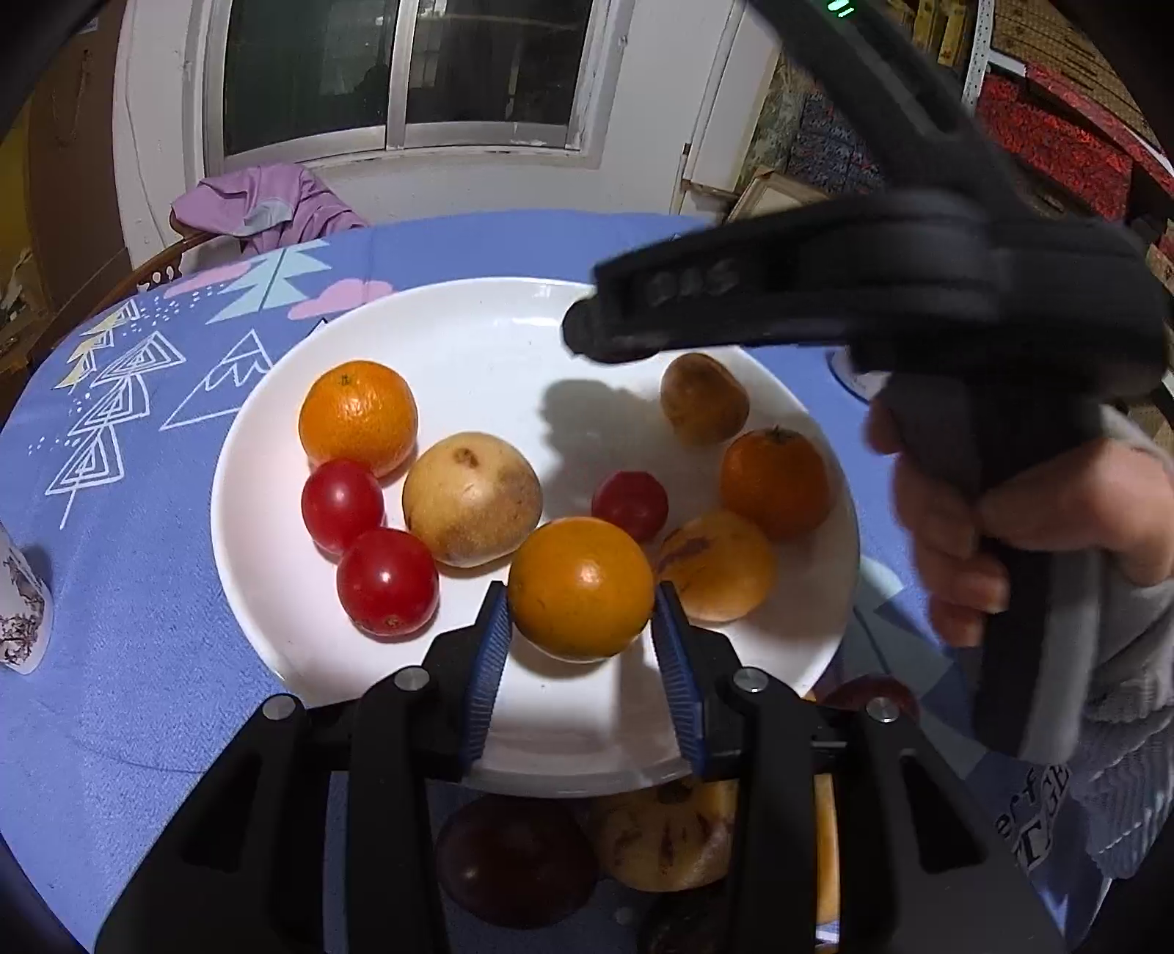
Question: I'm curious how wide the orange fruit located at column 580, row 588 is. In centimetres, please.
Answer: 3.6cm

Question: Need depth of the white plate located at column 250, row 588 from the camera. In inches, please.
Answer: 4.0in

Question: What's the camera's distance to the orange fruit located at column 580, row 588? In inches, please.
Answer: 3.9in

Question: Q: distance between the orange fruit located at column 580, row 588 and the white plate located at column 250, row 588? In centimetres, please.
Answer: 9.4cm

